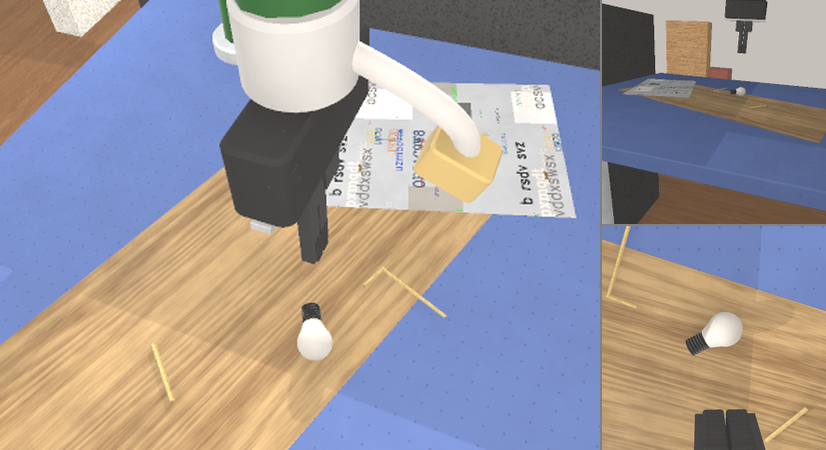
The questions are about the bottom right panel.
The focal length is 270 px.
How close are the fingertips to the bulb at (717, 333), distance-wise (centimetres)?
Around 11.2 cm to the bulb at (717, 333).
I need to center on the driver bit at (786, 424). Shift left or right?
It's right for the driver bit at (786, 424).
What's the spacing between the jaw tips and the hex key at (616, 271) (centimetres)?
About 16.7 cm.
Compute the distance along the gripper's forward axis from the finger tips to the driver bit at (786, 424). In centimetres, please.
13.5 cm along the approach axis.
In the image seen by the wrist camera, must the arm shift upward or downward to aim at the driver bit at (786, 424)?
Down, in the camera frame.
